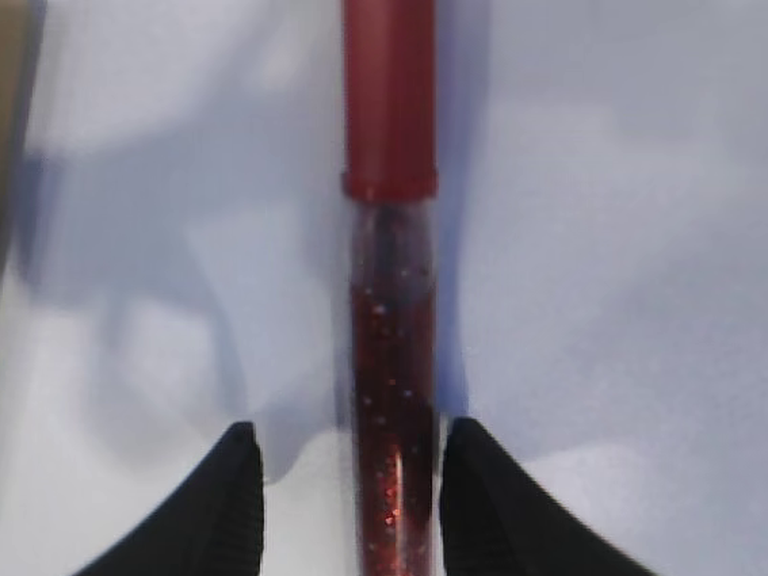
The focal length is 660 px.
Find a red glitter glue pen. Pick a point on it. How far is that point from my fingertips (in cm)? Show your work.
Where the fingertips would meet: pixel (348, 439), depth ≈ 12.1 cm
Red glitter glue pen: pixel (389, 34), depth ≈ 8.4 cm
Forward = object depth - fingertip depth = 8.4 - 12.1 = -3.7 cm
Right of the fingertips ≈ 0.5 cm
Down from the fingertips ≈ -5.9 cm
Total distance = √(forward² + right² + down²) = √((-3.7)² + 0.5² + (-5.9)²) = 7.0 cm
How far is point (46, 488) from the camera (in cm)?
13.5
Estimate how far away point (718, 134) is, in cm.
9.7
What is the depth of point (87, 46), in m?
0.098
